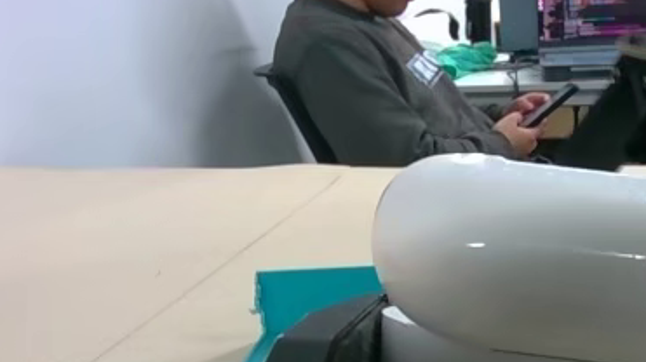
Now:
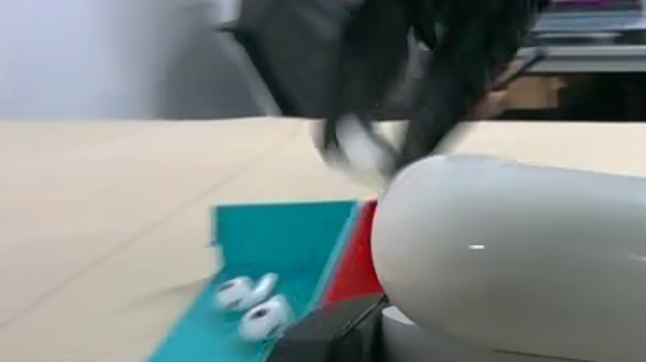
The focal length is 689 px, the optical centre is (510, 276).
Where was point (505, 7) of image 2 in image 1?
moved
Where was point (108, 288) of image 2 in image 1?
[151, 353]
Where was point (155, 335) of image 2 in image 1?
out of view
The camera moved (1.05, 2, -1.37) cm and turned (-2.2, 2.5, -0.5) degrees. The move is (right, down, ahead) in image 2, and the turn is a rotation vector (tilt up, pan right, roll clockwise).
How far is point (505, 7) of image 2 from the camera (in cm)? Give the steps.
In image 1: it moved, so can't triangulate
Depth by eye: about 21.4 cm
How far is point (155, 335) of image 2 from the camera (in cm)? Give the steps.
In image 1: out of view, so can't triangulate
Depth by eye: about 32.9 cm
